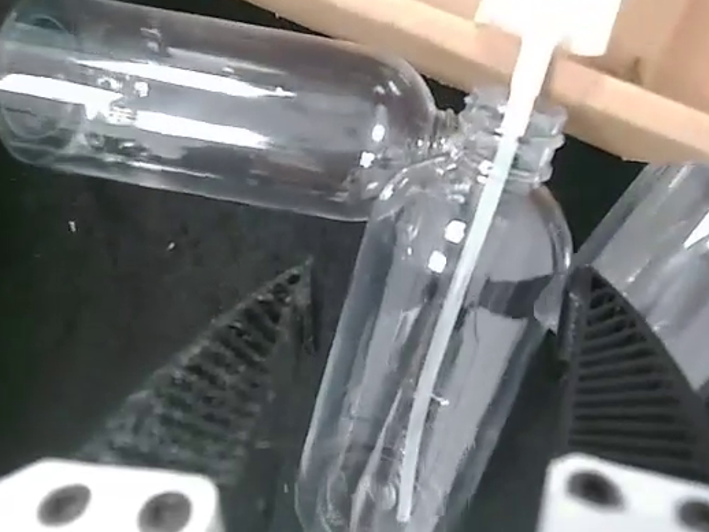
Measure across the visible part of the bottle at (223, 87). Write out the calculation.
True size: about 4.1 cm
Opposite edges: (205, 194), (234, 23)
Apparent size = sqrt((234 - 205)^2 + (194 - 23)^2) = 173 px
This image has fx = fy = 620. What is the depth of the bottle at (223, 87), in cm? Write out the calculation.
Depth = focal length * true size / apparent size = 620 * 4.1 / 173 = 14.7 cm
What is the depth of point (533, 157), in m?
0.11
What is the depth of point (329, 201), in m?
0.15
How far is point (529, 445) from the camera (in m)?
0.17
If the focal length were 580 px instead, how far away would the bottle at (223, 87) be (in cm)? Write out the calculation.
Depth = focal length * true size / apparent size = 580 * 4.1 / 173 = 13.7 cm
